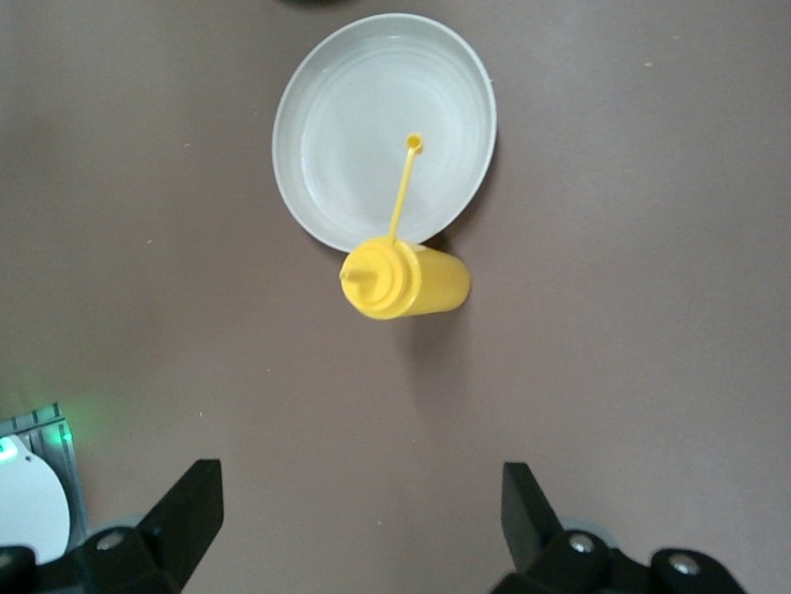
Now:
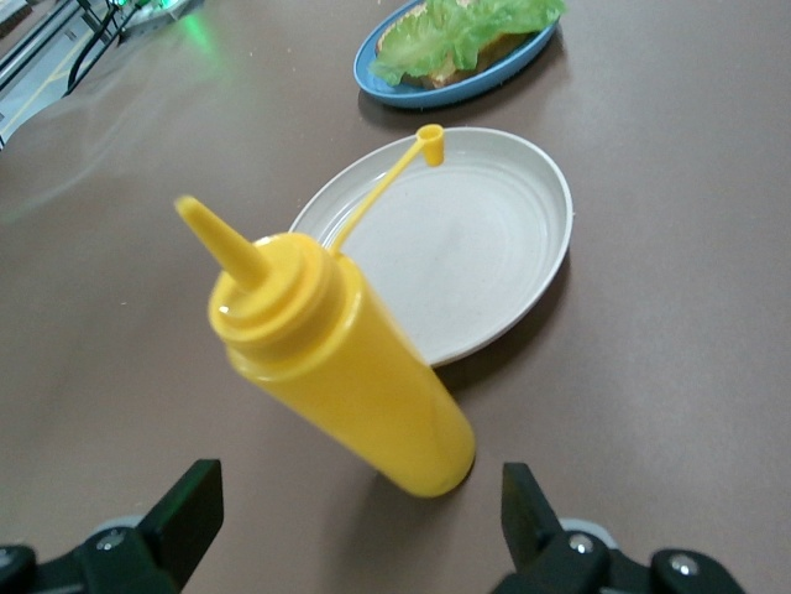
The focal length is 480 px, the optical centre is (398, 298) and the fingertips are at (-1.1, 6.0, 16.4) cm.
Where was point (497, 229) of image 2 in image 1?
[436, 111]
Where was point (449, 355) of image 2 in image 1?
[435, 232]
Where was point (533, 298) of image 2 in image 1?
[481, 178]
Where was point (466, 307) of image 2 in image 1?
[430, 186]
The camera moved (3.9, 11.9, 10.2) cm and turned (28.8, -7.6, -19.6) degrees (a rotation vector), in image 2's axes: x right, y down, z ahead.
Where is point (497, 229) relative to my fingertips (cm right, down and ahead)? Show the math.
Match in image 1: (436, 111)
Lens distortion: small
Corrected for the turn = (436, 111) rotated by (-28.8, 7.6, 19.6) degrees = (516, 389)
Disparity in y = 389 - 229 = 160 px
Pixels from centre = 389 - 298 = 91 px
Depth = (focal length * move down - pixels from centre * move ahead) / disparity = (480 * 11.9 - 91 * 10.2) / 160 = (5712 - 928.2) / 160 = 4783.8 / 160 = 29.9 cm
Right of the camera = (x - centre x) * depth / focal length = (497 - 398) * 29.9 / 480 = 6.2 cm
Down from the camera = (y - centre y) * depth / focal length = (229 - 298) * 29.9 / 480 = -4.3 cm
From the fingertips = (right, down, depth) - fingertips = (6.2, -4.3, 29.9) - (-1.1, 6.0, 16.4) = (7.3, -10.3, 13.5) cm
Would closing now pinch that exact spot? no
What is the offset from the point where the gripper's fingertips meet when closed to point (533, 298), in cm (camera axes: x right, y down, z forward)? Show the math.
Match in image 1: (481, 178)
Lens distortion: small
Corrected for the turn = (481, 178) rotated by (-28.8, 7.6, 19.6) degrees = (546, 469)
Disparity in y = 469 - 298 = 171 px
Pixels from centre = 469 - 298 = 171 px
Depth = (focal length * move down - pixels from centre * move ahead) / disparity = (480 * 11.9 - 171 * 10.2) / 171 = (5712 - 1744.2) / 171 = 3967.8 / 171 = 23.2 cm
Right of the camera = (x - centre x) * depth / focal length = (533 - 398) * 23.2 / 480 = 6.5 cm
Down from the camera = (y - centre y) * depth / focal length = (298 - 298) * 23.2 / 480 = 0.0 cm
From the fingertips = (right, down, depth) - fingertips = (6.5, 0.0, 23.2) - (-1.1, 6.0, 16.4) = (7.6, -6.0, 6.8) cm
Would closing now pinch that exact spot? no
